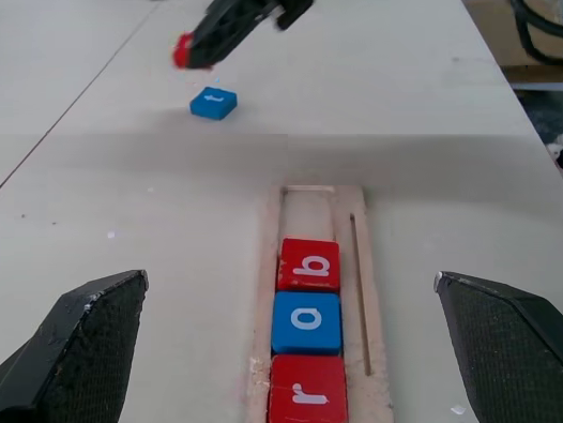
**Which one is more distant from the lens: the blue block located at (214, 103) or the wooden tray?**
blue block

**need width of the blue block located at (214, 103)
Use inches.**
1.4

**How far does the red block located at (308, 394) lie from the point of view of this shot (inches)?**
6.8

